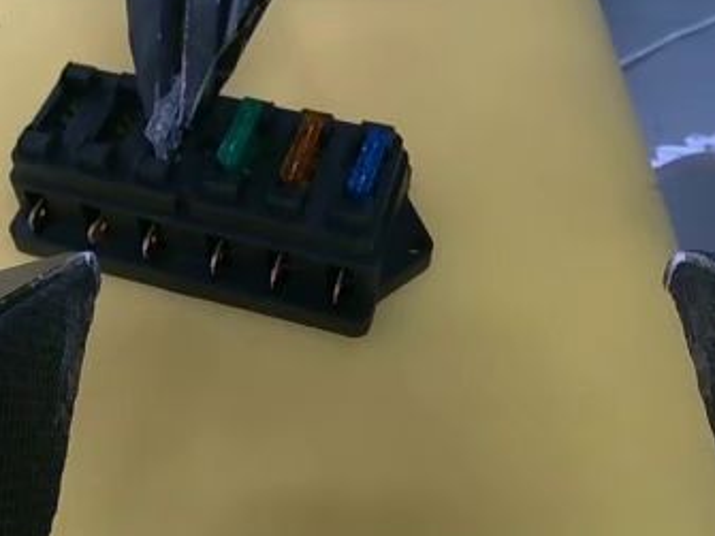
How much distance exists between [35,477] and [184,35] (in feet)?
0.386

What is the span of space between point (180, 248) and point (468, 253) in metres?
0.073

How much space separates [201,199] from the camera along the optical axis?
179mm

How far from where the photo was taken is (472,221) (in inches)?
8.75

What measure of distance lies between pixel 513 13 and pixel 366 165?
11.6 centimetres

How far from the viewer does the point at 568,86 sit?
25.3cm

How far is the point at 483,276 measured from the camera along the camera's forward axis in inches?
8.37

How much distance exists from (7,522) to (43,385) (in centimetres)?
1.5

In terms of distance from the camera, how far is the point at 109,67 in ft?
0.798

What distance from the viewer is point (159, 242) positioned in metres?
0.192

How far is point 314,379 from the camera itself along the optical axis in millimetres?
196

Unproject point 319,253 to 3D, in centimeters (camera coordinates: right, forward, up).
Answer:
(-0.9, 18.0, 0.3)

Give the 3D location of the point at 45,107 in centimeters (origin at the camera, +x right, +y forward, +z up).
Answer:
(-7.4, 19.1, 3.8)

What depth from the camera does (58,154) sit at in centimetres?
18.6

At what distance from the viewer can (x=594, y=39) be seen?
26.5 centimetres

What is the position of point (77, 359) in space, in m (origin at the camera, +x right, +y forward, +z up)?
(-0.033, 0.098, -0.011)
